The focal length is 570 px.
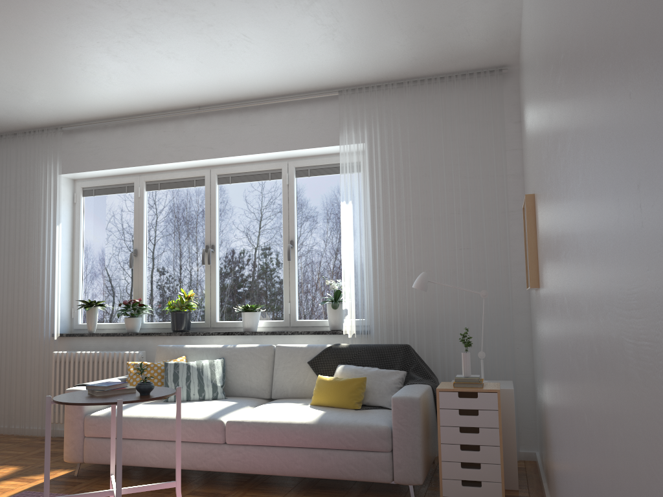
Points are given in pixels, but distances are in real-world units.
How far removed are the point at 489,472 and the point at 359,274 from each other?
184 cm

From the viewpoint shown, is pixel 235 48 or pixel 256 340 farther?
pixel 256 340

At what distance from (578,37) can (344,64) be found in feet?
10.1

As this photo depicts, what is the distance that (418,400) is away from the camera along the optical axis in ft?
10.7

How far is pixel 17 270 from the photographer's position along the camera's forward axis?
547 cm

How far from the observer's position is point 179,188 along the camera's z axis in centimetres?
539

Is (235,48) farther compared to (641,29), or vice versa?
(235,48)

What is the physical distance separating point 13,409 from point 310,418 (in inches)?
135

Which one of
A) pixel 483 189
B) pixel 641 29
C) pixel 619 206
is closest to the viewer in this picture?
pixel 641 29

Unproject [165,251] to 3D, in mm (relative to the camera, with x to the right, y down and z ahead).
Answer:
(-1561, -67, 5395)

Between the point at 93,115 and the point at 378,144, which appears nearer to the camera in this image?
the point at 378,144

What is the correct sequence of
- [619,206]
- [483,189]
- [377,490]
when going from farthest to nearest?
[483,189] > [377,490] > [619,206]

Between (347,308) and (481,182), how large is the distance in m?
1.40

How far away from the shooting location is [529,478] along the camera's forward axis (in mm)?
3672

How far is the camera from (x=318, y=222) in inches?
196

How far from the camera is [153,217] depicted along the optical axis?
17.9ft

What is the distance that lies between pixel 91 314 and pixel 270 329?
1700mm

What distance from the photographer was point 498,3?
3439mm

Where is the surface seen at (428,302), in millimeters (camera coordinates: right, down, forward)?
(729, 332, 4324)

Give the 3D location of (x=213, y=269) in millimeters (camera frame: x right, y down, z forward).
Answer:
(-1063, 100, 5192)

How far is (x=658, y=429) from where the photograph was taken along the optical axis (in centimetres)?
80

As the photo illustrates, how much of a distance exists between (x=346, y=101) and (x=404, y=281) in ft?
5.01

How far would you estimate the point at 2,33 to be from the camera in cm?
369
